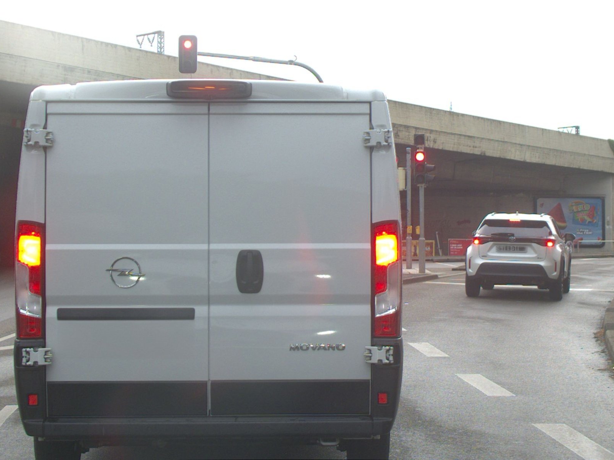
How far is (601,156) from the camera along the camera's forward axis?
69.0m

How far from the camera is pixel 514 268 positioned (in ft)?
77.5

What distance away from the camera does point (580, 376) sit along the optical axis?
12.7m

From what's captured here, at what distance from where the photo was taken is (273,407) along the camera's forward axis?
21.9 feet

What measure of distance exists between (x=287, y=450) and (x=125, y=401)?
119cm

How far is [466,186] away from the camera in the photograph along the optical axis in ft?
237

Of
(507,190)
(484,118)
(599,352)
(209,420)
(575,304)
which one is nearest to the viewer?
(209,420)

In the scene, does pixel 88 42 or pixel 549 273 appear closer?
pixel 549 273

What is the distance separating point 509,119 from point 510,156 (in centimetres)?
173

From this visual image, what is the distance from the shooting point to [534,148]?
63517mm

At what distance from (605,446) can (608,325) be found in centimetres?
981

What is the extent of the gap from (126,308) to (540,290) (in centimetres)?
1758

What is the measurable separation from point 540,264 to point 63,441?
17687 mm

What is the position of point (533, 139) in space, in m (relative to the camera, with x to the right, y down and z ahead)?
(10.87, -4.32, 63.25)

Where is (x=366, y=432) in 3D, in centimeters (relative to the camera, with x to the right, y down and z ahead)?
(30, 102, 666)

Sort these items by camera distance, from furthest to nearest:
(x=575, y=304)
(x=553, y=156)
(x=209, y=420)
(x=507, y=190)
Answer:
1. (x=507, y=190)
2. (x=553, y=156)
3. (x=575, y=304)
4. (x=209, y=420)

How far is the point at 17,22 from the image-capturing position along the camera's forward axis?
38473 mm

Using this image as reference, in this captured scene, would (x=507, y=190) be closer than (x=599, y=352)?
No

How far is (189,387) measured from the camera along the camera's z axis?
6.72 metres

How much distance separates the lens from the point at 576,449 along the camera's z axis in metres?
8.79

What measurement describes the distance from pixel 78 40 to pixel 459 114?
22.4 metres

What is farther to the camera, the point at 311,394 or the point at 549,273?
the point at 549,273

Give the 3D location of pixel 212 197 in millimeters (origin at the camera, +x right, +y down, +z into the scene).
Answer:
(-487, -168, 6743)
